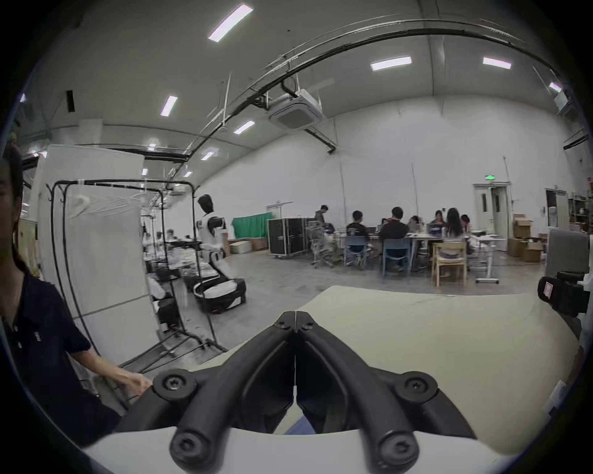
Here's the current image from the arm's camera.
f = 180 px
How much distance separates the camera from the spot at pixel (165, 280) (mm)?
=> approximately 3183 millimeters
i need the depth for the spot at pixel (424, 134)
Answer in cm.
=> approximately 411.3 centimeters
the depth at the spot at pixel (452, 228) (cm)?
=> approximately 194.3 centimeters
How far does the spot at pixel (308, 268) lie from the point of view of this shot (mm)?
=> approximately 4279 millimeters
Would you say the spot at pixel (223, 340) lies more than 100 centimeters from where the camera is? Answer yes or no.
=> yes
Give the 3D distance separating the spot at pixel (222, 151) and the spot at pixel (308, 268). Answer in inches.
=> approximately 306.4 inches
